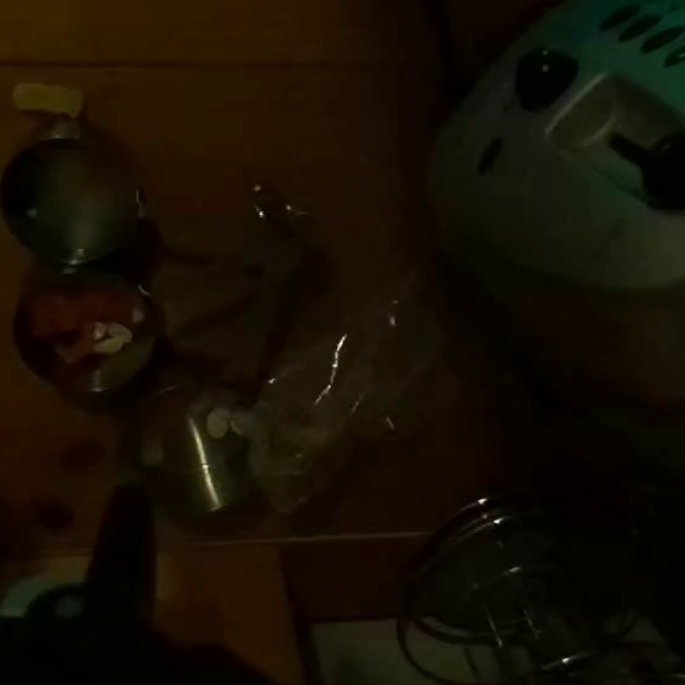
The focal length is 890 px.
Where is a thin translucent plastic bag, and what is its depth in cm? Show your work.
Position in the image: (338, 390)
Opposite edges: (250, 463), (440, 331)
Apparent span = sqrt((440 - 250)**2 + (463 - 331)**2) = 231 px
True span ~ 12.9 cm
Distance from the camera = focal length * true span / apparent span = 890 * 12.9 / 231 = 49.7 cm
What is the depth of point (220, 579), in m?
0.570
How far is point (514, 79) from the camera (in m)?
0.380
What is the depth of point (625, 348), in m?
0.352
